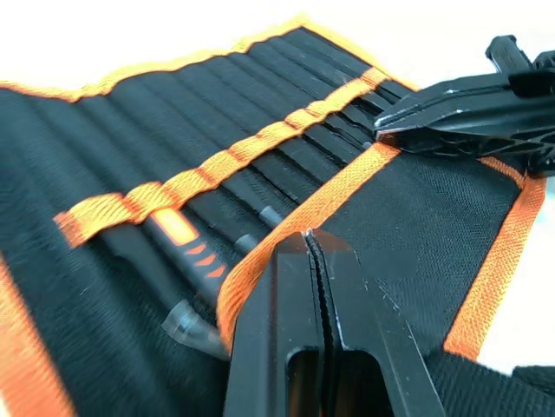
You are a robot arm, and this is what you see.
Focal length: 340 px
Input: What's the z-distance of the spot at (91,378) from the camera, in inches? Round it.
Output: 3
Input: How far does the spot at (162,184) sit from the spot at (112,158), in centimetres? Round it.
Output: 2
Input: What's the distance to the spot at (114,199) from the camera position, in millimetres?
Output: 107
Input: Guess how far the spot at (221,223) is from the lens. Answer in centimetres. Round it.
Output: 11
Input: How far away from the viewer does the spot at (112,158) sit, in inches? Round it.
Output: 5
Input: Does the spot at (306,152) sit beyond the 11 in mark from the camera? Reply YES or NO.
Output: NO
